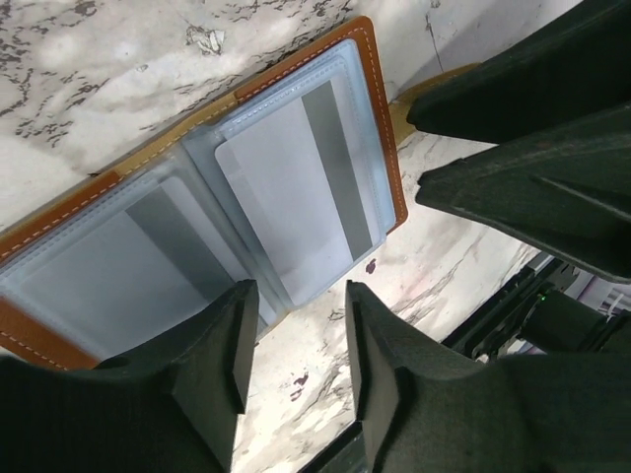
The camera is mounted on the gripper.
Prompt: Which is closer to where the photo was taken from, the surface at (121, 149) or the surface at (280, 372)?
Response: Closer: the surface at (121, 149)

Prompt: Which is closer to the camera if you compare the surface at (489, 258) and the surface at (217, 363)?
Response: That would be the surface at (217, 363).

Prompt: Verify: the surface at (363, 249) has smaller depth from the camera than the surface at (278, 22). Yes or no?
Response: no

Prompt: Estimate the camera's range to the surface at (227, 216). Report lengths in millimeters.
Response: That's 136 millimeters.

Prompt: How far are the surface at (278, 22) and the surface at (280, 372) from each other, in millimeters?
Response: Around 169 millimeters, point to point.

